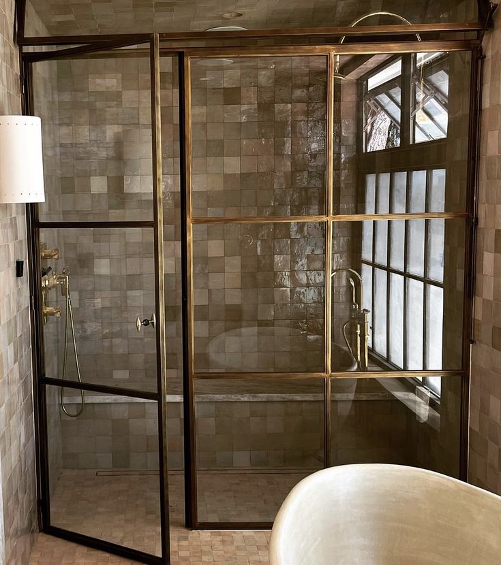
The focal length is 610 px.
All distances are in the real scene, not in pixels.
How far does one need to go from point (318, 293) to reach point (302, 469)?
2.81 feet

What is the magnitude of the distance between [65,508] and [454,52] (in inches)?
108

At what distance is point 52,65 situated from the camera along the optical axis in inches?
105

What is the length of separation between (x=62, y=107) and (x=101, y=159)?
29 cm

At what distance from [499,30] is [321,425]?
1917 mm

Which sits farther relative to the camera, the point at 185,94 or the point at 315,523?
the point at 185,94

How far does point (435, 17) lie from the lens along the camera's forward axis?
2824mm

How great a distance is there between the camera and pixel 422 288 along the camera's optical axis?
2.83 metres

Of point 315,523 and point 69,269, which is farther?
point 69,269

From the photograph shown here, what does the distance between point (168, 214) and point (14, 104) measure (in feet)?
2.68

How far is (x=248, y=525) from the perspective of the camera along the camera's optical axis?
9.77 ft

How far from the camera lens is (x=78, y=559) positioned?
272 cm

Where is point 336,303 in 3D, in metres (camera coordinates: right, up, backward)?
(0.40, -0.10, -2.86)

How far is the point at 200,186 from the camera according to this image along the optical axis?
9.21 feet

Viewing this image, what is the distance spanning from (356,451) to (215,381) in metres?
0.75

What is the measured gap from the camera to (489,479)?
2738 millimetres

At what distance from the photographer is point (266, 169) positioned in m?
2.79

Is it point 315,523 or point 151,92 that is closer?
point 315,523

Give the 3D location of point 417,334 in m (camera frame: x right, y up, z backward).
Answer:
(0.78, -0.24, -2.87)

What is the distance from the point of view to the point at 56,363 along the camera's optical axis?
281 centimetres

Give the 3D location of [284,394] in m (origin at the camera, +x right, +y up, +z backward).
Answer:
(0.16, -0.53, -2.91)
